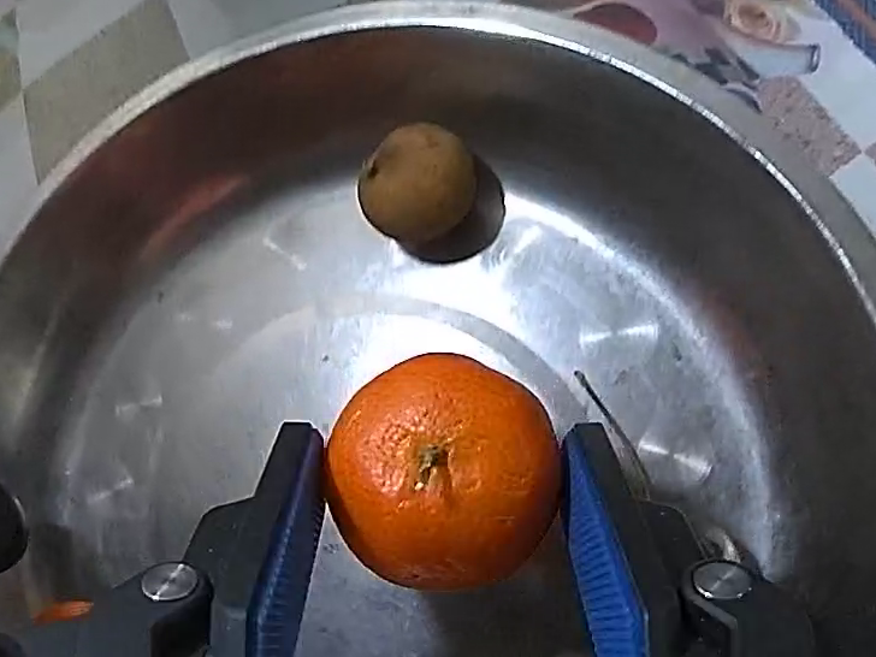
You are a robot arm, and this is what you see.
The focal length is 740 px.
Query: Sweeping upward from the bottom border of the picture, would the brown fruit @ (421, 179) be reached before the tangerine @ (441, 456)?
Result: No
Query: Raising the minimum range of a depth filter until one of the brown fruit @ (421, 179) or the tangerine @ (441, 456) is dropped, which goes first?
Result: The tangerine
